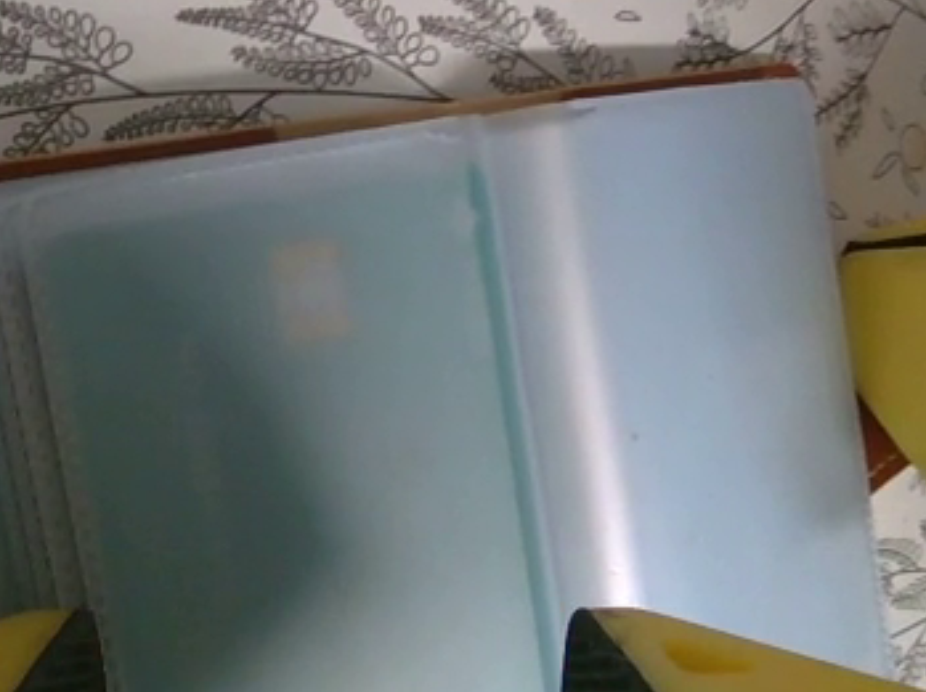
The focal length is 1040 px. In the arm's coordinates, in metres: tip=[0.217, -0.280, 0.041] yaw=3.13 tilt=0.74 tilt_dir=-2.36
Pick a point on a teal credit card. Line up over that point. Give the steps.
Teal credit card: pixel (279, 489)
Going straight down, the gripper lands at: (261, 623)
Gap right in the picture ~ 0.002 m
Gap up in the picture ~ 0.013 m
Picture right, in the arm's axes = (cos(yaw), sin(yaw)) = (cos(3.13), sin(3.13)) = (-1.000, 0.012)
Picture up, in the arm's axes = (-sin(yaw), cos(yaw)) = (-0.012, -1.000)
Move = gap right * picture right + gap up * picture up = 0.002 * (-1.000, 0.012) + 0.013 * (-0.012, -1.000) = (-0.002, -0.013) m
Goal = tip + move = (0.217, -0.280) + (-0.002, -0.013) = (0.215, -0.293) m
Length of the move = sqrt((-0.002)**2 + (-0.013)**2) = 0.013 m
Lined up before moving (within 0.02 m)? 0.013 < 0.02, so yes
